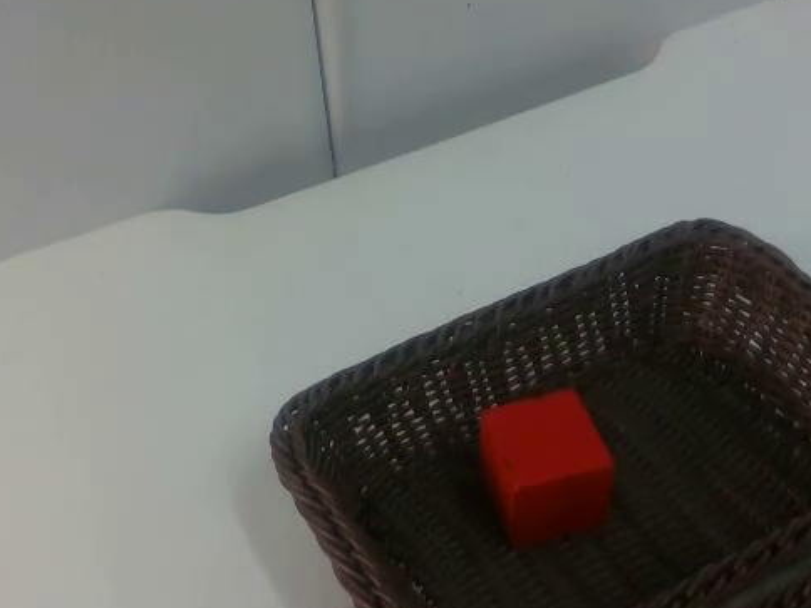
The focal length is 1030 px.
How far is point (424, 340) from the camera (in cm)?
52.1
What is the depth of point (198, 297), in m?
0.647
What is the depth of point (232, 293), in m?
0.649
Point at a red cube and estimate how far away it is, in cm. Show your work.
Location: (548, 463)
Edge pixels: (529, 398), (567, 534)
Span in the image = sqrt((567 - 529)^2 + (534 - 398)^2) = 141 px
True span: about 6.9 cm
Depth = focal length * true span / span in the image = 1030 * 6.9 / 141 = 50.4 cm
